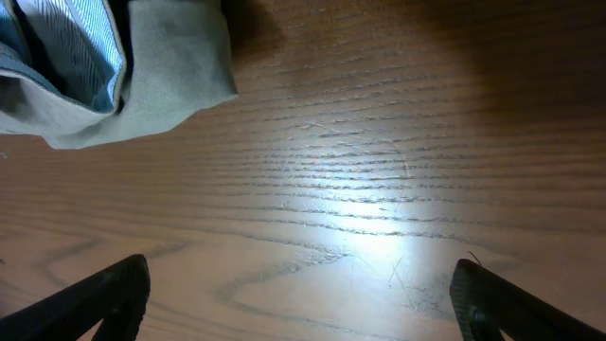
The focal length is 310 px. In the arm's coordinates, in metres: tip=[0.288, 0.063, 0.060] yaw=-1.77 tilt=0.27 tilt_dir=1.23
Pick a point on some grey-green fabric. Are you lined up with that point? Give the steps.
Grey-green fabric: pixel (175, 81)
Where the gripper would land: (338, 182)
Offset right in the image: about -0.060 m
Offset up in the image: about 0.055 m
Image right, in the arm's axes = (cos(yaw), sin(yaw)) = (cos(-1.77), sin(-1.77)) = (-0.198, -0.980)
Image up, in the arm's axes = (-sin(yaw), cos(yaw)) = (0.980, -0.198)
Move = offset right * image right + offset up * image up = -0.060 * (-0.198, -0.980) + 0.055 * (0.980, -0.198) = (0.066, 0.048) m
Target = tip + move = (0.288, 0.063) + (0.066, 0.048) = (0.354, 0.111) m
Distance to move = sqrt(0.066^2 + 0.048^2) = 0.082 m
Lined up (within 0.02 m)? 0.082 >= 0.02, so no
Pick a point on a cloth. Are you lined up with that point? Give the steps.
Cloth: pixel (106, 86)
Where the gripper would land: (338, 182)
Offset right in the image: about -0.090 m
Offset up in the image: about 0.052 m
Image right, in the arm's axes = (cos(yaw), sin(yaw)) = (cos(-1.77), sin(-1.77)) = (-0.198, -0.980)
Image up, in the arm's axes = (-sin(yaw), cos(yaw)) = (0.980, -0.198)
Move = offset right * image right + offset up * image up = -0.090 * (-0.198, -0.980) + 0.052 * (0.980, -0.198) = (0.069, 0.078) m
Target = tip + move = (0.288, 0.063) + (0.069, 0.078) = (0.357, 0.141) m
Distance to move = sqrt(0.069^2 + 0.078^2) = 0.104 m
Lined up (within 0.02 m)? 0.104 >= 0.02, so no
